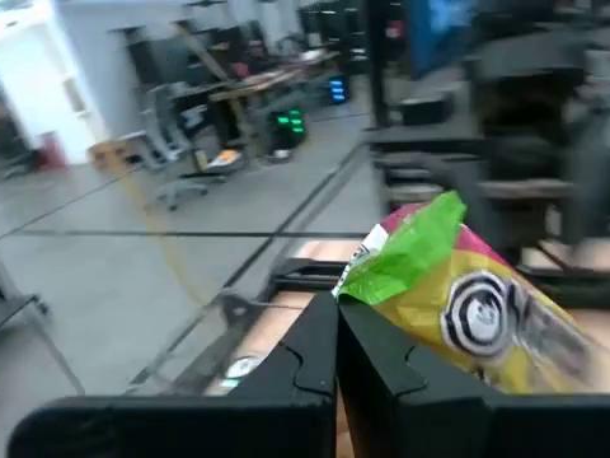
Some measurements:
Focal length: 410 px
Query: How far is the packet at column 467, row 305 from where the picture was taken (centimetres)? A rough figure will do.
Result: That's 11 centimetres.
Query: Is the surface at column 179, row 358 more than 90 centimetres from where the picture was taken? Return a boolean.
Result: True
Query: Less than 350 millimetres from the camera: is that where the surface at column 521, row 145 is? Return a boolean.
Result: True
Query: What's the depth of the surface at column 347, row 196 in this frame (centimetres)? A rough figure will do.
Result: I'd say 330 centimetres.
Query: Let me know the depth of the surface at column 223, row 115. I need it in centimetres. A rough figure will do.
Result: Close to 464 centimetres.
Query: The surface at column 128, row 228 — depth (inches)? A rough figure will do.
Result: I'd say 148 inches.
